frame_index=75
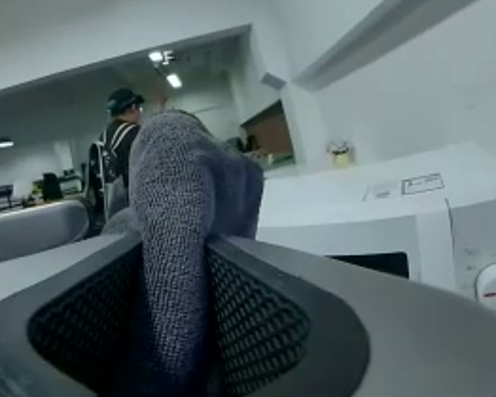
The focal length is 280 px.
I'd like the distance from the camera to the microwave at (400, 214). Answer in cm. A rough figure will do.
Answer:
28 cm
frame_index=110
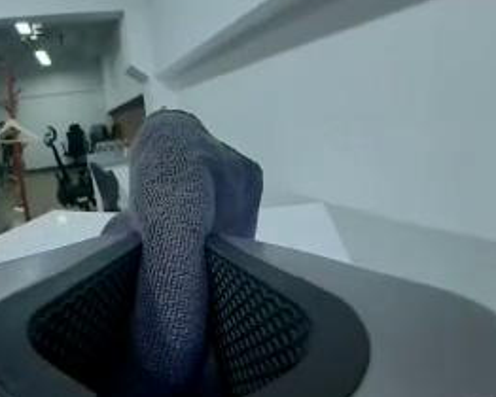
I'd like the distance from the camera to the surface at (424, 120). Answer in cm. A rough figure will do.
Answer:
71 cm
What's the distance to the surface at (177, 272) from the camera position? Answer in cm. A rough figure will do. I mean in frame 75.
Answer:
10 cm
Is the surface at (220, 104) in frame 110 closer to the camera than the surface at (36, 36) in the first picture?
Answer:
Yes
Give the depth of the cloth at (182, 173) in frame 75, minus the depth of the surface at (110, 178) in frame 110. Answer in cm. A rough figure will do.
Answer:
-208 cm
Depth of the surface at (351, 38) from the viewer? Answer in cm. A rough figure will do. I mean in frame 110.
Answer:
77 cm
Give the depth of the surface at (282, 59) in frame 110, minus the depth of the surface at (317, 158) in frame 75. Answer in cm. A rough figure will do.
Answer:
-148 cm
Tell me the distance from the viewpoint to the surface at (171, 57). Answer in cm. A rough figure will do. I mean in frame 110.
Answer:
167 cm
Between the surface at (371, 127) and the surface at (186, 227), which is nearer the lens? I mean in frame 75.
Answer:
The surface at (186, 227)
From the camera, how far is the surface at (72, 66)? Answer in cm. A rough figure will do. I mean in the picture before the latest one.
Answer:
219 cm
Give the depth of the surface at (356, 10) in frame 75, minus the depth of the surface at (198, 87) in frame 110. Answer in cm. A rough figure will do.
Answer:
-65 cm
